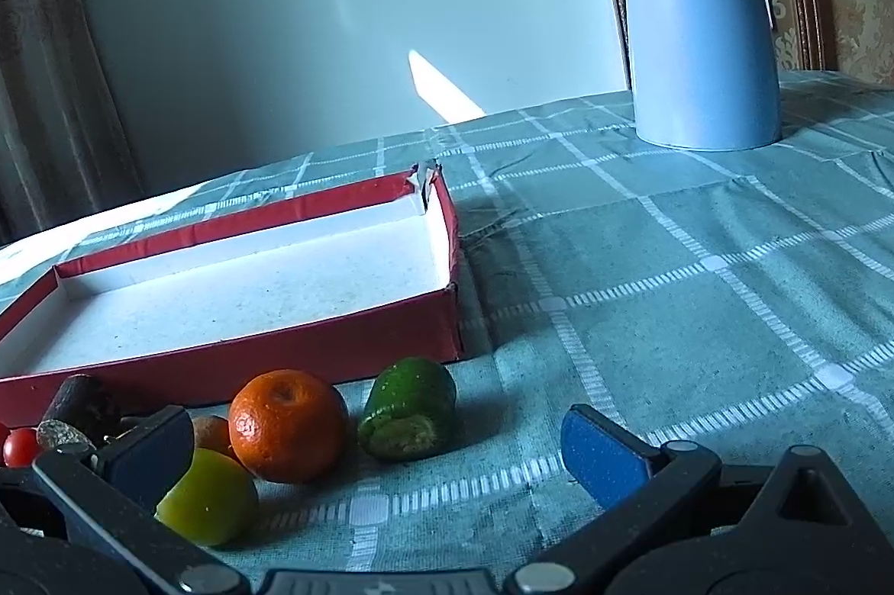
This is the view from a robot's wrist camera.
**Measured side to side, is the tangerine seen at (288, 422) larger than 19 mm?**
Yes

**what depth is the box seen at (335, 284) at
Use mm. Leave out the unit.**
338

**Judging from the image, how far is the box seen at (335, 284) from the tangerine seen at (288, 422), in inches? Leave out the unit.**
6.2

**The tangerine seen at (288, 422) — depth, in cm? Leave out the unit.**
18.7

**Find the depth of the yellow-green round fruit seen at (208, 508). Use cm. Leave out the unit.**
16.5

